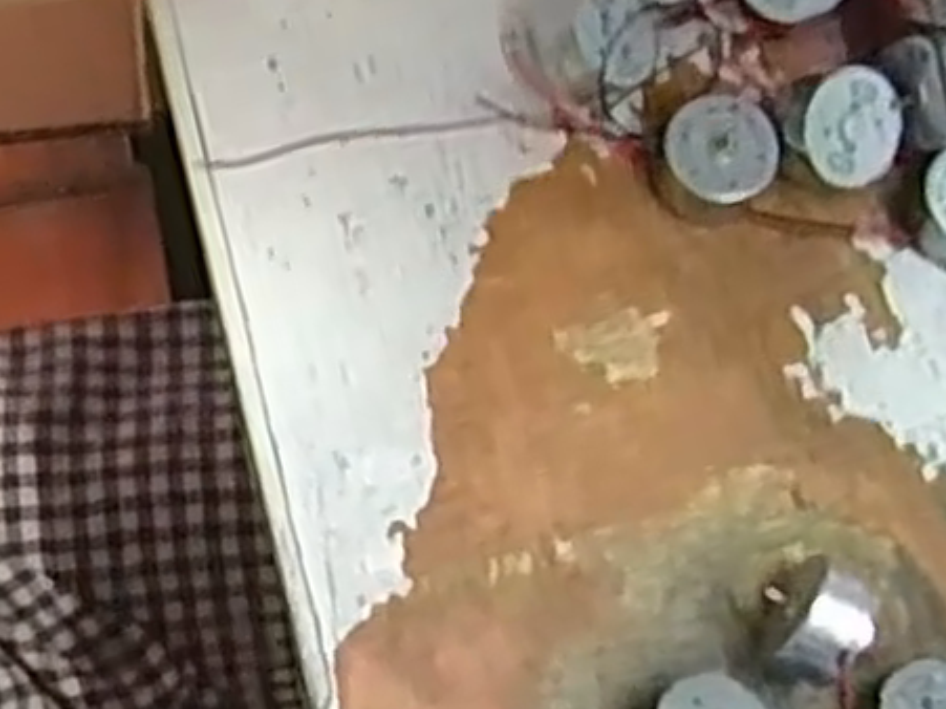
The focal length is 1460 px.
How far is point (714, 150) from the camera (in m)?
0.300
